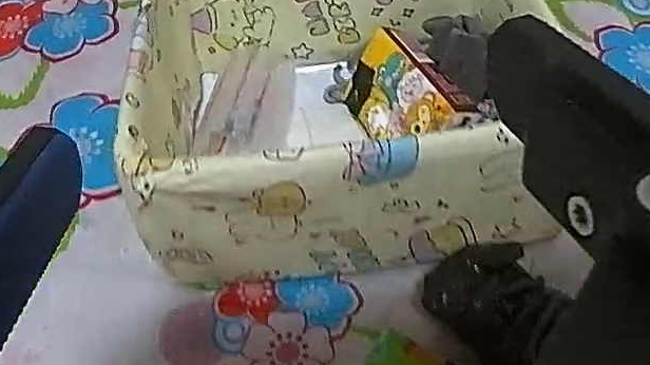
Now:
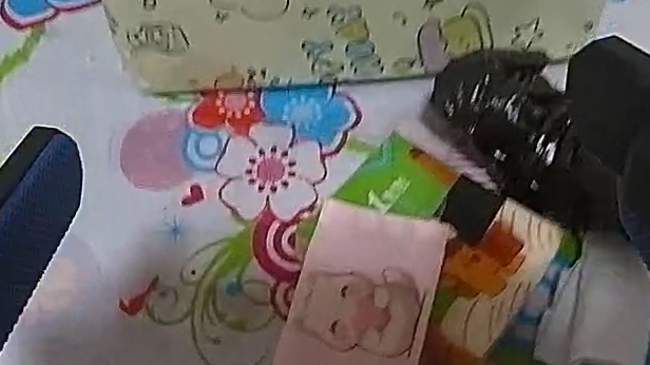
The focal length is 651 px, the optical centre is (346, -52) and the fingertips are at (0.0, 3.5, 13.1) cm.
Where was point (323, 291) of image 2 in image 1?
out of view
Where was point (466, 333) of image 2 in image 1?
out of view
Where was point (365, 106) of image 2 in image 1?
[366, 291]
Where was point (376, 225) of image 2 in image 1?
out of view
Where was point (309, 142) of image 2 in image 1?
[319, 328]
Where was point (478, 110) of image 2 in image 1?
[460, 309]
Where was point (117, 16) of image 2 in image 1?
[150, 240]
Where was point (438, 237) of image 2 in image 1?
out of view
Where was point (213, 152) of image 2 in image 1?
[238, 337]
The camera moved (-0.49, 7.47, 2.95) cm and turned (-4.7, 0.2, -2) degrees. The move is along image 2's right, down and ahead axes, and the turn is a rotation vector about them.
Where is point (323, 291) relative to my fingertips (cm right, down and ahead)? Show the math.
Same point in image 1: out of view, so can't triangulate
Estimated depth ~ 16.7 cm
Right of the camera ~ -0.7 cm
Down from the camera ~ 9.8 cm
Offset = (right, down, depth) - fingertips = (-0.7, 9.8, 16.7) - (0.0, 3.5, 13.1) = (-0.7, 6.3, 3.6) cm
Would the fingertips close on that exact spot? no
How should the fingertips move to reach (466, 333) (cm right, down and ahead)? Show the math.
Same point in image 1: out of view, so can't triangulate
Estimated depth ~ 16.0 cm
Right of the camera ~ 3.4 cm
Down from the camera ~ 11.0 cm
Offset = (right, down, depth) - fingertips = (3.4, 11.0, 16.0) - (0.0, 3.5, 13.1) = (3.4, 7.5, 2.9) cm
Would the fingertips close on that exact spot? no
